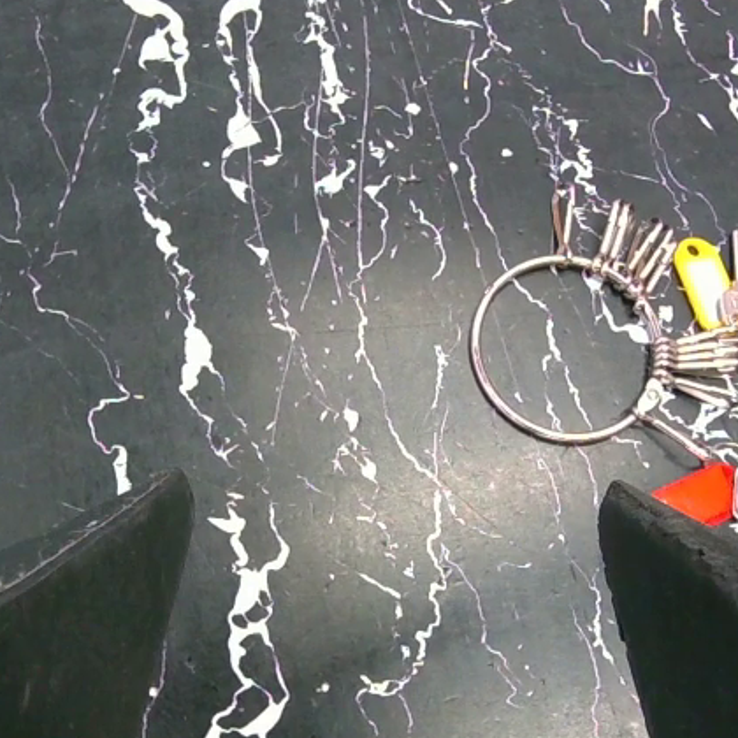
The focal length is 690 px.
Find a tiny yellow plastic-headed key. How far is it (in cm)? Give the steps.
Location: (700, 266)
Opposite edges: (689, 239), (721, 321)
Apparent size = sqrt((721 - 689)**2 + (321 - 239)**2) = 88 px
True size ~ 4.1 cm
Distance = focal length * true size / apparent size = 690 * 4.1 / 88 = 32.1 cm
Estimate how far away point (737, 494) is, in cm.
27.7
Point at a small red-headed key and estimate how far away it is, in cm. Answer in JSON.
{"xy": [703, 494], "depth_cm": 27.4}
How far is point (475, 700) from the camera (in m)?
0.25
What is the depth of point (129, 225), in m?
0.29
